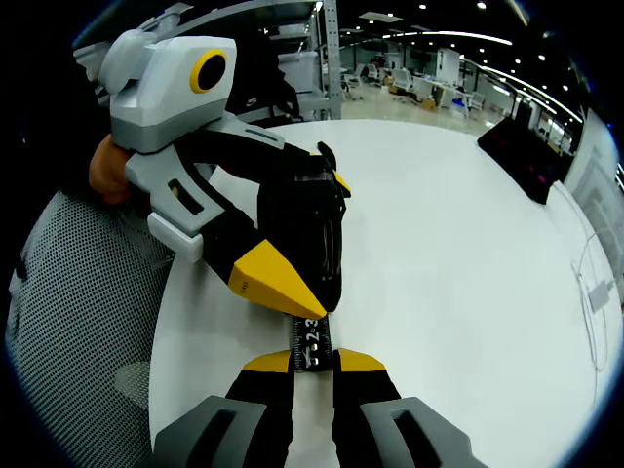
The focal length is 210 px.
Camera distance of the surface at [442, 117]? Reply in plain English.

The depth is 2.328 m.

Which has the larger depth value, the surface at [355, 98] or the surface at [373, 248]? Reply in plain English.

The farther one is the surface at [355, 98].

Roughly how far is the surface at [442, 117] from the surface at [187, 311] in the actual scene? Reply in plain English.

That's roughly 3.723 m.

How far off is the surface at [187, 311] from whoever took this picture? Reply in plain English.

0.148 m or so.

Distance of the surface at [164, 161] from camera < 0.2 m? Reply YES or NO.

YES

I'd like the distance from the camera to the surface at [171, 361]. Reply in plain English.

Somewhere near 0.119 m.

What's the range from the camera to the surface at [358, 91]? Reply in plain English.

The surface at [358, 91] sits about 2.810 m away.

